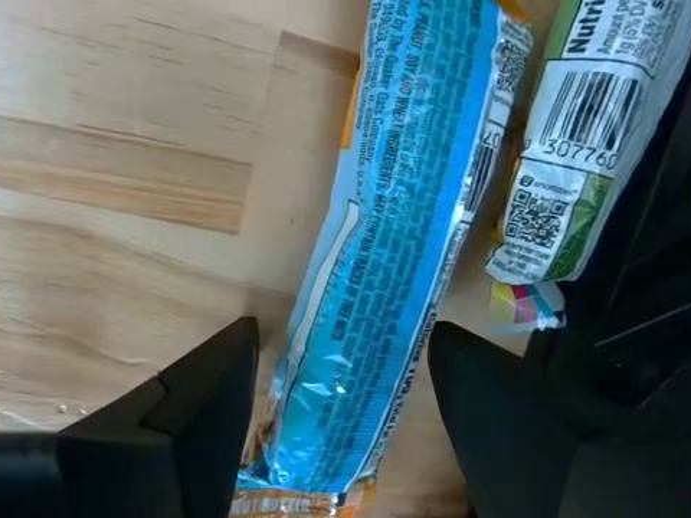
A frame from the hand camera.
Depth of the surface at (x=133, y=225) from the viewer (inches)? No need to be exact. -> 4
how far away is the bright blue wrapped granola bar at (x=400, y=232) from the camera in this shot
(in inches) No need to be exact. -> 4
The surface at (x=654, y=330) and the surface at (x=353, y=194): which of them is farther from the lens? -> surface at (x=654, y=330)
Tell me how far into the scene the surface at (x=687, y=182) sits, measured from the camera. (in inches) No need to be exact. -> 5
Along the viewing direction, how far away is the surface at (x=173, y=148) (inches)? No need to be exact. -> 4
